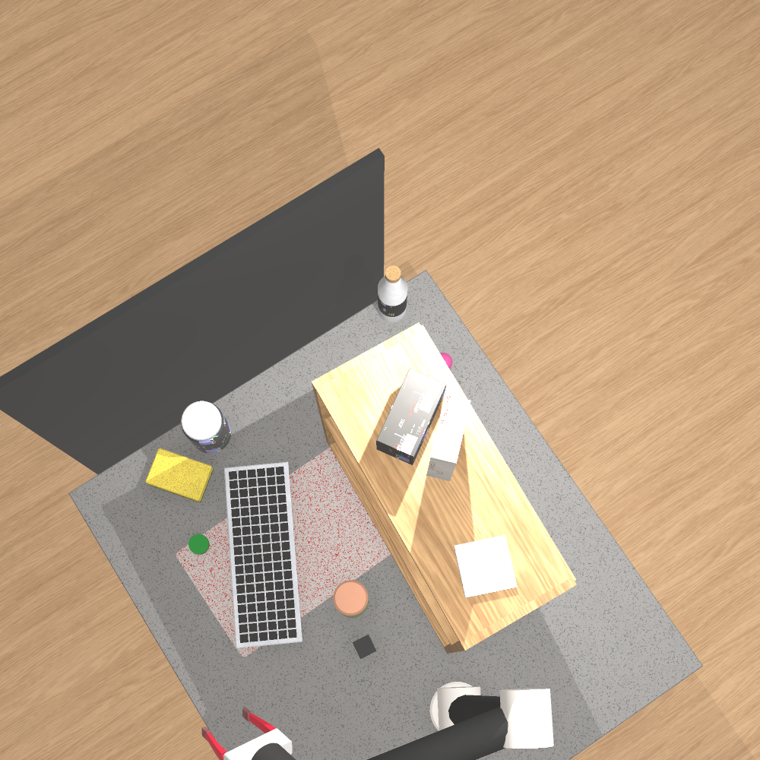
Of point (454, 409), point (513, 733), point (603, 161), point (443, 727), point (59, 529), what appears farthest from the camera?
point (603, 161)

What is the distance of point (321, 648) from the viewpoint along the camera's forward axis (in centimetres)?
227.8

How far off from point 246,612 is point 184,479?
29.0 centimetres

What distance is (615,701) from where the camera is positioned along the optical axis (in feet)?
7.392

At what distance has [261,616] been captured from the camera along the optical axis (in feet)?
7.467

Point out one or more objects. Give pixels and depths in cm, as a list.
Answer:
- block [364,647]: 224.4 cm
- tile [485,566]: 179.7 cm

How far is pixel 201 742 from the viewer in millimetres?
2917

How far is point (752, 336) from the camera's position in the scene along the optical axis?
124.62 inches

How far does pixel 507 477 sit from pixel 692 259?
5.278ft

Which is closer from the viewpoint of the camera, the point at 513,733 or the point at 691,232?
the point at 513,733

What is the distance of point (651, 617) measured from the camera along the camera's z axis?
2.291 meters

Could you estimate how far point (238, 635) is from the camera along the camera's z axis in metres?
2.270

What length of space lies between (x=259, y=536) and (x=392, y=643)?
33.7cm

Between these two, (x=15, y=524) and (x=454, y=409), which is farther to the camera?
(x=15, y=524)

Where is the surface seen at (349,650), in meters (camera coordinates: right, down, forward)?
(-0.059, 0.531, 2.277)

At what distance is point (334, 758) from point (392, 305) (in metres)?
0.888

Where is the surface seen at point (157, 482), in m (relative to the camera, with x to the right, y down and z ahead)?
(-0.445, 0.205, 2.324)

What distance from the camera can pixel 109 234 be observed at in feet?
10.627
